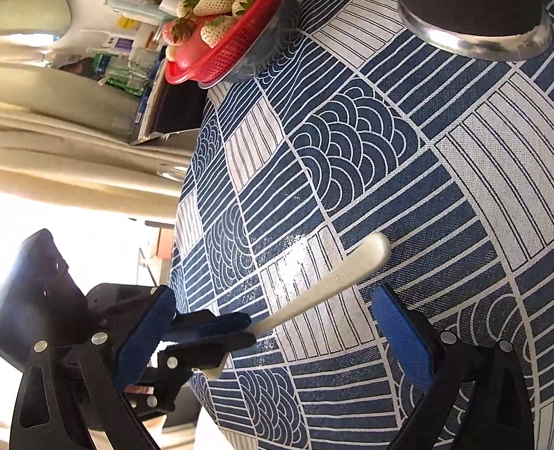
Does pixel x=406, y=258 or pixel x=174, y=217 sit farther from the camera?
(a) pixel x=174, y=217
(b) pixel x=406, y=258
a
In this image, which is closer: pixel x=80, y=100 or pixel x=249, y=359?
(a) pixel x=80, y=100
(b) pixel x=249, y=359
b
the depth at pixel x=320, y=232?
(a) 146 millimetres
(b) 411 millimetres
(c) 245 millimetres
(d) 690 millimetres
a
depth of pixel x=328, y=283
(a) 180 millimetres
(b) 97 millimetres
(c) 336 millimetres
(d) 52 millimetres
b
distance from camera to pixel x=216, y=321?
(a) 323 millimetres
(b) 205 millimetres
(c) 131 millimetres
c
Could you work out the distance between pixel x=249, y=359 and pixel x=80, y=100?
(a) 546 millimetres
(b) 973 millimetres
b
